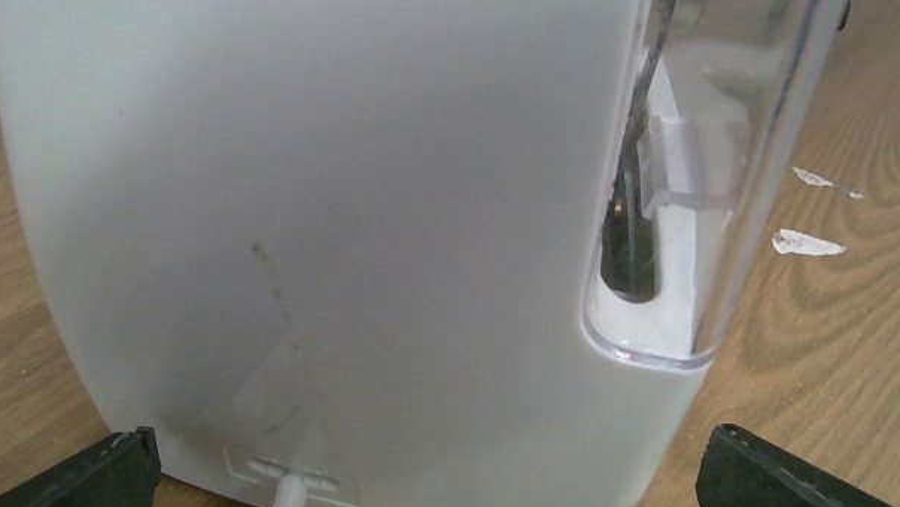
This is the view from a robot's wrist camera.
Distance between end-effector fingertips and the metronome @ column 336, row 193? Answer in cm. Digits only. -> 5.3
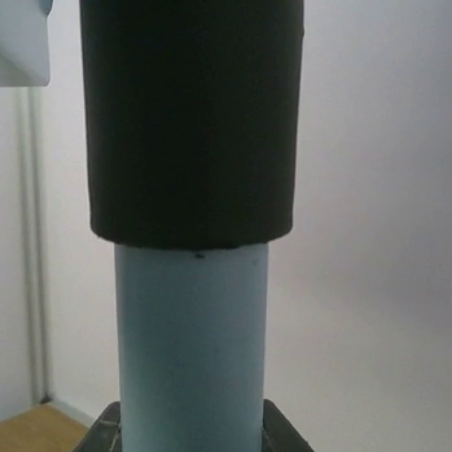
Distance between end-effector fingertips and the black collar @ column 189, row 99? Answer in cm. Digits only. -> 6.4
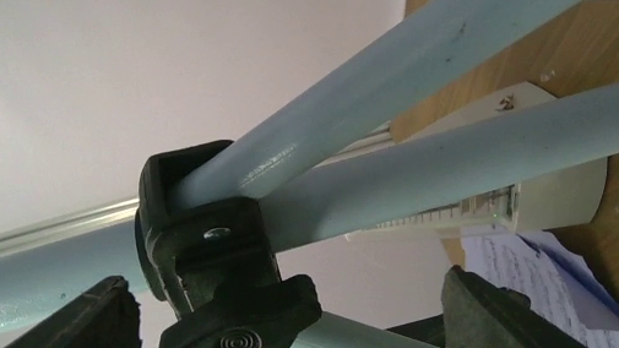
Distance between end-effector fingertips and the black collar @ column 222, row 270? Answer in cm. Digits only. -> 2.0
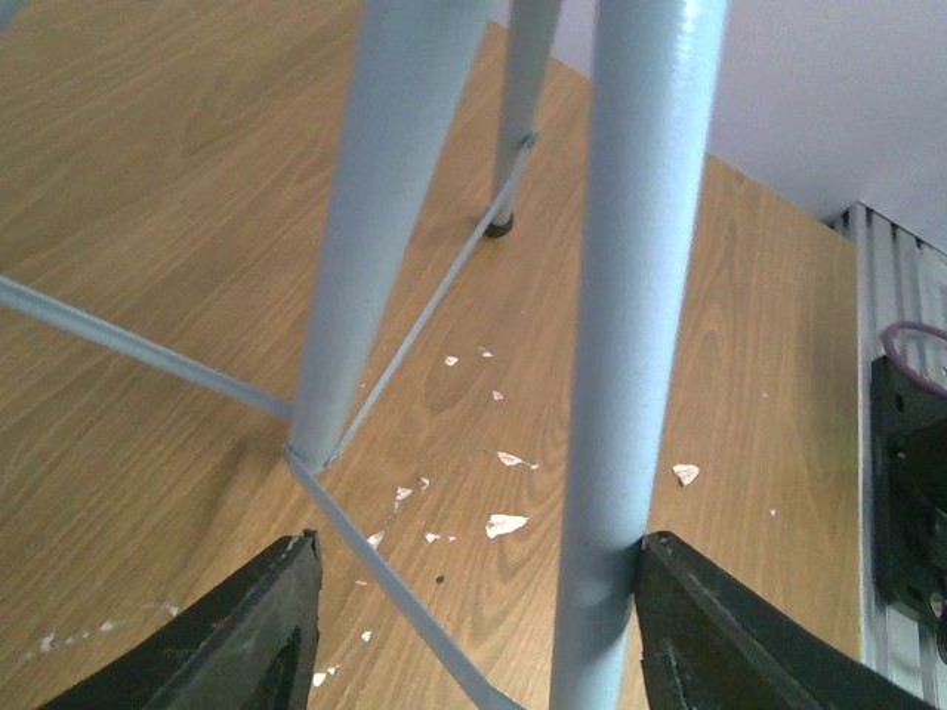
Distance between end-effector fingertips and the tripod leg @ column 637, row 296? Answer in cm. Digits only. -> 5.2
